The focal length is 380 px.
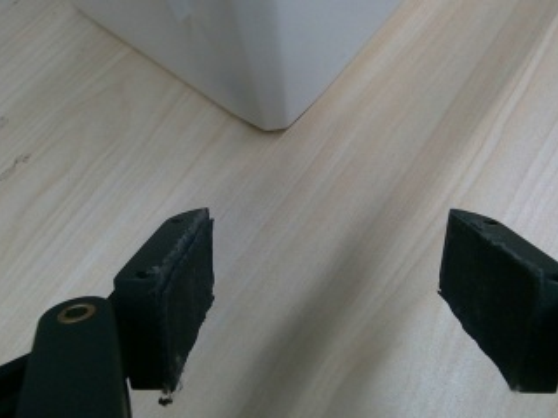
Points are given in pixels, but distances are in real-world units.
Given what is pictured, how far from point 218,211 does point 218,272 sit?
0.091 ft

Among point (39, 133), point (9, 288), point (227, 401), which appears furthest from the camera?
point (39, 133)

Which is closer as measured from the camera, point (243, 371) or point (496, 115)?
point (243, 371)

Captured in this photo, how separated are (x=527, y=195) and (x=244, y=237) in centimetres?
12.7

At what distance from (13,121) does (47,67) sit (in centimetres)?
3.5

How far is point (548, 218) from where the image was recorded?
159 millimetres

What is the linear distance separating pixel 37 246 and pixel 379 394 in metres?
0.162

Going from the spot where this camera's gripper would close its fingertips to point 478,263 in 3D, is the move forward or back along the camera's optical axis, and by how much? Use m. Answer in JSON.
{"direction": "back", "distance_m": 0.029}

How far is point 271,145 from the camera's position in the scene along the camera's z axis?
7.13 inches

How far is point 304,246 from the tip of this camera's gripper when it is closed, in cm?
5.3

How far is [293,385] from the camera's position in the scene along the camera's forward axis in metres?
0.149

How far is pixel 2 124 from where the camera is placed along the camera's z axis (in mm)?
199

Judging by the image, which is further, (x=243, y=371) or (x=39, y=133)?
(x=39, y=133)

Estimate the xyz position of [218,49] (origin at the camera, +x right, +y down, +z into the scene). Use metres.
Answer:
(-0.021, -0.057, 0.136)

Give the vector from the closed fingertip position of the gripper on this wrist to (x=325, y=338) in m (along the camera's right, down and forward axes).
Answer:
(0.004, 0.045, 0.040)

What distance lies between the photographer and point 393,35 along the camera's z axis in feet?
0.637

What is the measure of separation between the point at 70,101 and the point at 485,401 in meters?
0.234

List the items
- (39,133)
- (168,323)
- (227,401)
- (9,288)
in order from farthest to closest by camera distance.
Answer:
(39,133), (9,288), (227,401), (168,323)

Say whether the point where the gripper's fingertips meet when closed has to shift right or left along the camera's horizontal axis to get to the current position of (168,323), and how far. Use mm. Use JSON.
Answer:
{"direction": "left", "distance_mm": 35}

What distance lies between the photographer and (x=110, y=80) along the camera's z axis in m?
0.201

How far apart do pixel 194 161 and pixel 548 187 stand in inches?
6.39

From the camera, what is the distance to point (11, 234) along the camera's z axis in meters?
0.180

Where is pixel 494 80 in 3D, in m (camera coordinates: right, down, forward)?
(0.106, -0.063, 0.181)

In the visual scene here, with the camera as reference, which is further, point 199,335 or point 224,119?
point 224,119

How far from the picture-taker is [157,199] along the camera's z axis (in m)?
0.178

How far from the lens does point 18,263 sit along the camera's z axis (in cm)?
17.5

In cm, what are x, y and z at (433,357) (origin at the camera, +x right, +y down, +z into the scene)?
(6.1, 5.9, 14.7)
